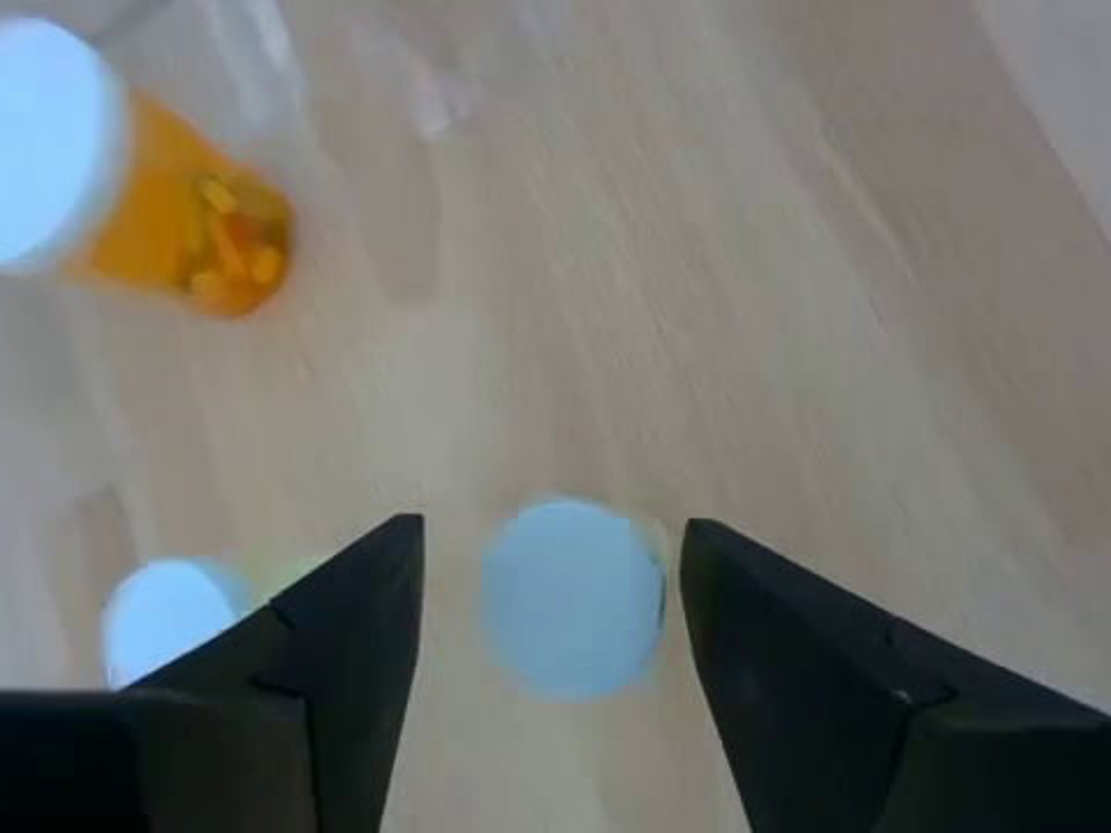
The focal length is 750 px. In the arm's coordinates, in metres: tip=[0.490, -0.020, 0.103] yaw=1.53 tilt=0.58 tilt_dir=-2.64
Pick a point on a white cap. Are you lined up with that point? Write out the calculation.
White cap: at (21, 142)
Where the gripper would land: (557, 553)
Offset right in the image ≈ -0.094 m
Offset up in the image ≈ 0.072 m
Image right, in the arm's axes = (cos(yaw), sin(yaw)) = (cos(1.53), sin(1.53)) = (0.041, 0.999)
Image up, in the arm's axes = (-sin(yaw), cos(yaw)) = (-0.999, 0.041)
Move = offset right * image right + offset up * image up = -0.094 * (0.041, 0.999) + 0.072 * (-0.999, 0.041) = (-0.076, -0.091) m
New position = tip + move = (0.490, -0.020) + (-0.076, -0.091) = (0.414, -0.111) m
Distance to move = sqrt((-0.076)^2 + (-0.091)^2) = 0.119 m
Lined up (within 0.02 m)? 0.119 >= 0.02, so no
